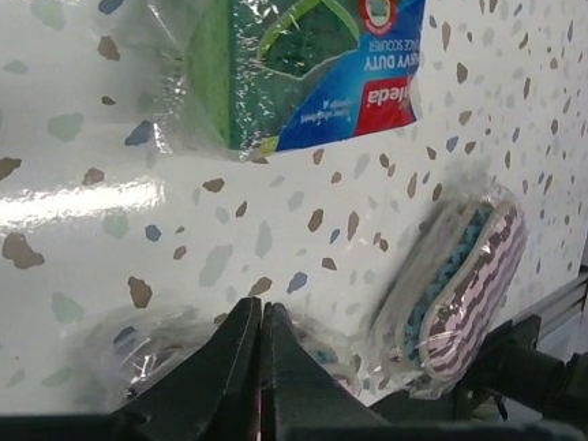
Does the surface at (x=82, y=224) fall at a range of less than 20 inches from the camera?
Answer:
yes
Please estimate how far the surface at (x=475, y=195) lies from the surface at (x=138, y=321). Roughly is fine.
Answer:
approx. 11 inches
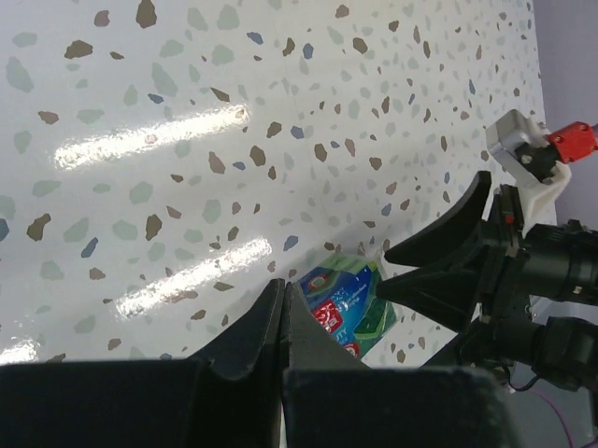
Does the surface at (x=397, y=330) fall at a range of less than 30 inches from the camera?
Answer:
yes
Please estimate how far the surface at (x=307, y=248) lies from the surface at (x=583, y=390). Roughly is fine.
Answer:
approx. 31 inches
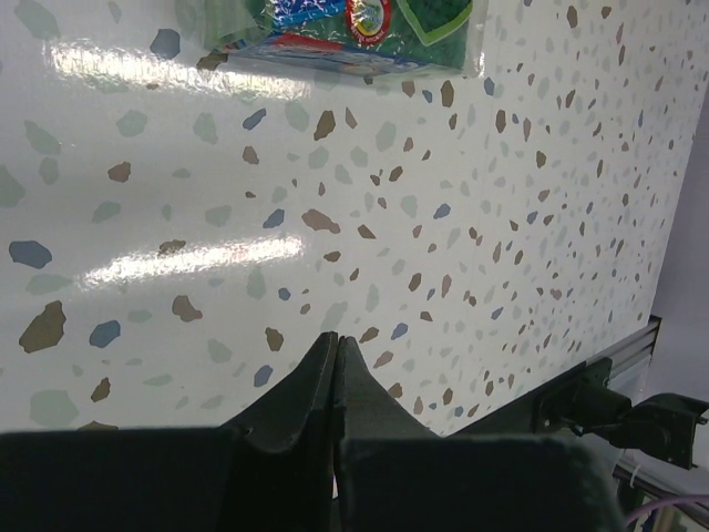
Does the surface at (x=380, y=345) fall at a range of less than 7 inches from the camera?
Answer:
no
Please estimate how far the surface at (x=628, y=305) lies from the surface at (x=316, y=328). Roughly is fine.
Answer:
approx. 22 inches
